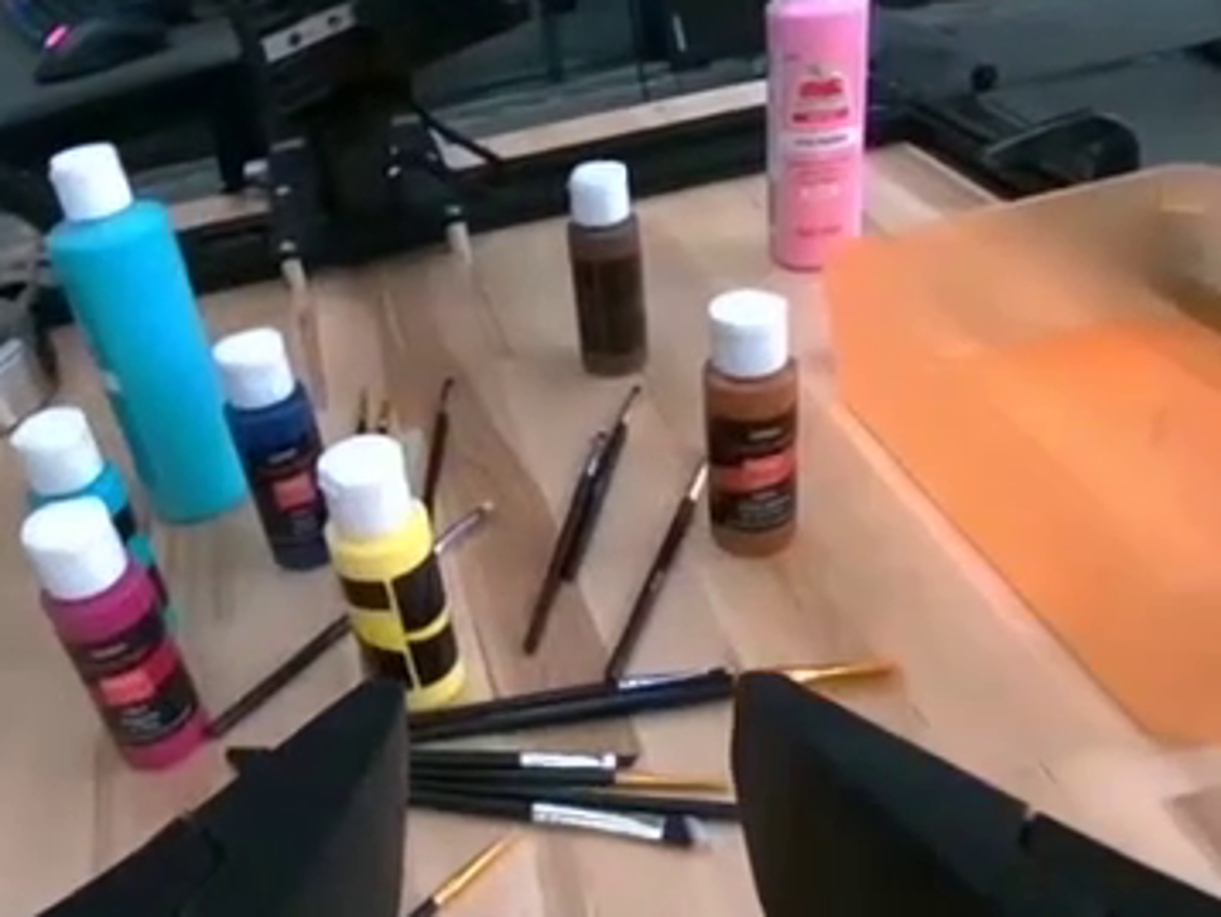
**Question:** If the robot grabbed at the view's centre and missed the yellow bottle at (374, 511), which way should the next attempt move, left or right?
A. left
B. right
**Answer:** A. left

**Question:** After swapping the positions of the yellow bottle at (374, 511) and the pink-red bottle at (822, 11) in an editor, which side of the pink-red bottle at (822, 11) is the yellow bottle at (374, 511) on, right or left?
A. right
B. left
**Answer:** A. right

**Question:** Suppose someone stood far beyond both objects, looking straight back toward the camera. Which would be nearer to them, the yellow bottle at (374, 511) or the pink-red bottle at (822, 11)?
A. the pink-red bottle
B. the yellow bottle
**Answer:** A. the pink-red bottle

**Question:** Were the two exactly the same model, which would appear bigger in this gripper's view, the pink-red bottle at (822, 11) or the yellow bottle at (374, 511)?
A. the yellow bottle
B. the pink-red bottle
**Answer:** A. the yellow bottle

